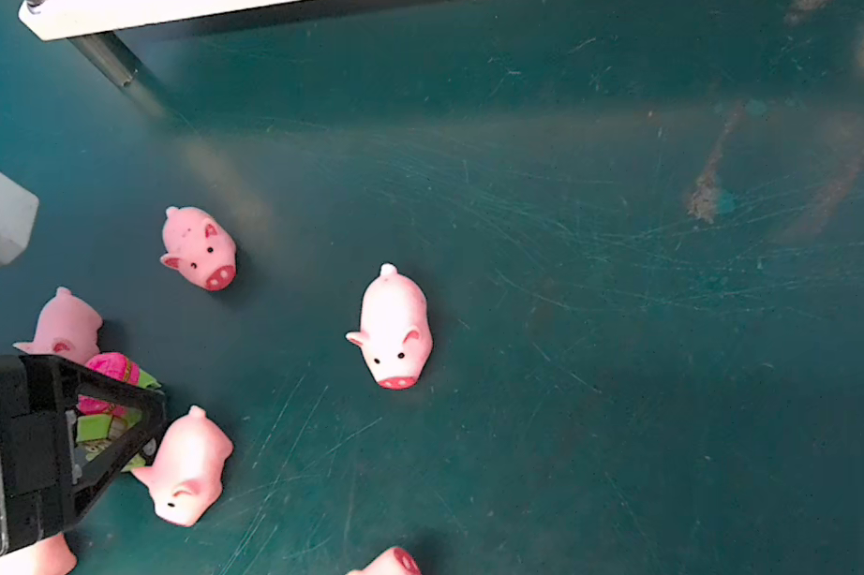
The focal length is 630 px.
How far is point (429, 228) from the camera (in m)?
0.313
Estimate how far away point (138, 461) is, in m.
0.309
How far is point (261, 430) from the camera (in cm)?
30.5
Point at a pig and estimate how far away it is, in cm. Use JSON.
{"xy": [395, 308], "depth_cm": 27.3}
